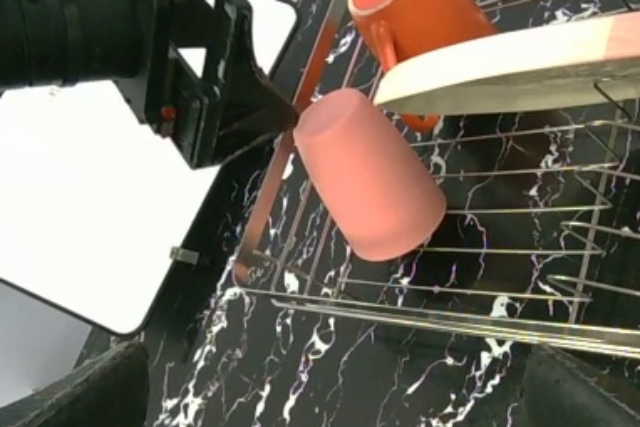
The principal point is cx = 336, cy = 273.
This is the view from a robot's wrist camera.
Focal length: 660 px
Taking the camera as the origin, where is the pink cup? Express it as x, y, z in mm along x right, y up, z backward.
(26, 57, -432)

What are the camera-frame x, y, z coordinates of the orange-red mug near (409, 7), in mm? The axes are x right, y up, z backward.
(49, 179, -439)

